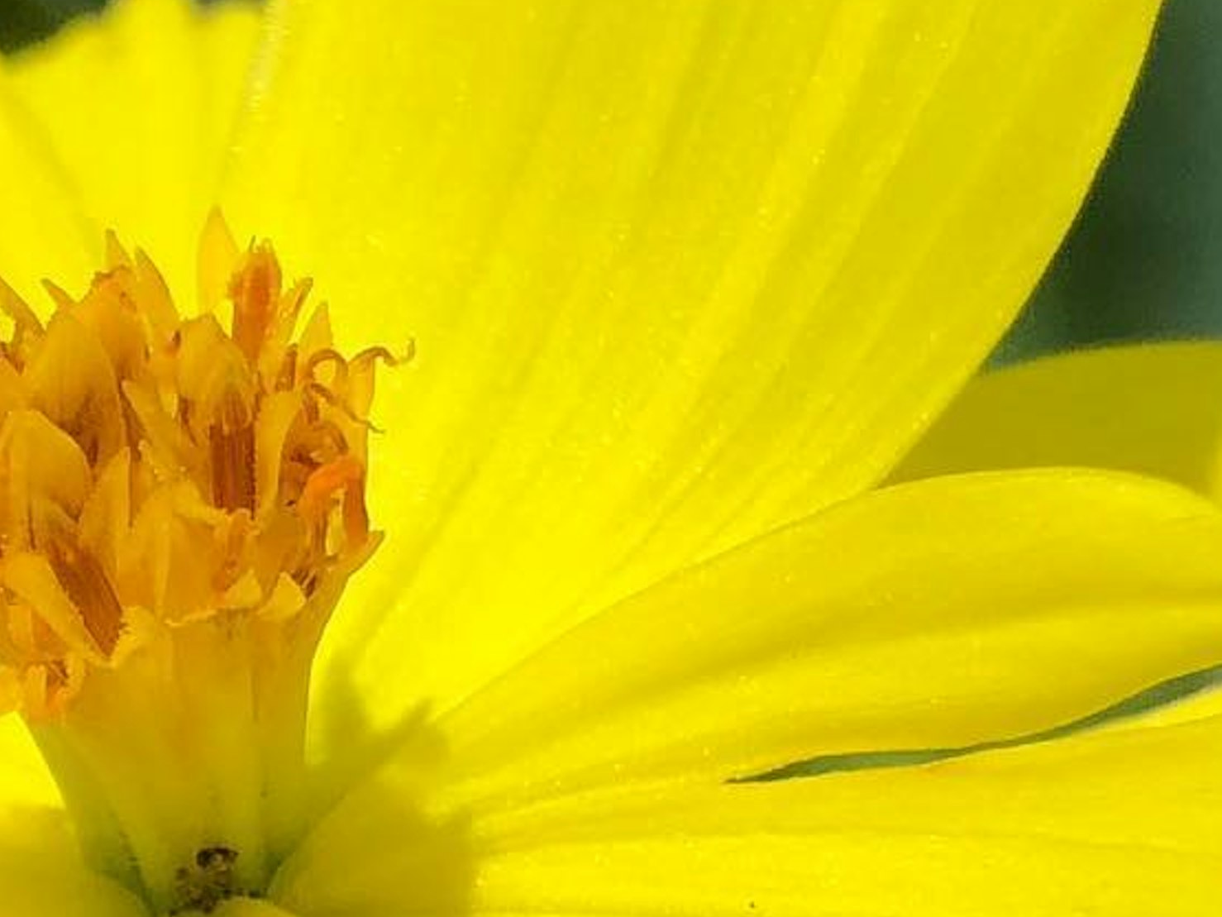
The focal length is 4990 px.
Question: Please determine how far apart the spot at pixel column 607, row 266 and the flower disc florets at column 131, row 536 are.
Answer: ~1.2 cm

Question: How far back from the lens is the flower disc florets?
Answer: ~9.1 cm

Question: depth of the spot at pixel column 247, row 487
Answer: ~9.2 cm

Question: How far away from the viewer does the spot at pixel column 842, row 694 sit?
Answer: ~8.8 cm

